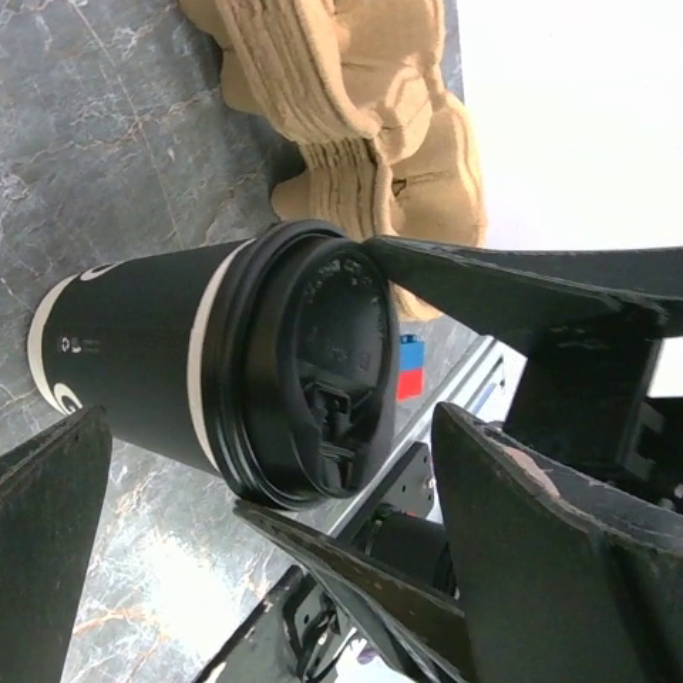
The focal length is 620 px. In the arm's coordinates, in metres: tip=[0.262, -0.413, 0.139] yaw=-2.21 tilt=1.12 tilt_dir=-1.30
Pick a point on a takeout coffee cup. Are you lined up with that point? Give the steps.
Takeout coffee cup: pixel (133, 357)
Spot straight below the gripper: (208, 410)
Offset right in the picture ≈ 0.002 m
Offset up in the picture ≈ 0.011 m
Picture right, in the arm's axes = (cos(yaw), sin(yaw)) = (cos(-2.21), sin(-2.21)) = (-0.597, -0.803)
Picture up, in the arm's axes = (-sin(yaw), cos(yaw)) = (0.803, -0.597)
Move = offset right · picture right + offset up · picture up = 0.002 · (-0.597, -0.803) + 0.011 · (0.803, -0.597) = (0.008, -0.008) m
Target = tip + move = (0.262, -0.413) + (0.008, -0.008) = (0.270, -0.421) m
Distance to move = √(0.008² + (-0.008)²) = 0.011 m
Lined up (within 0.02 m)? 0.011 < 0.02, so yes
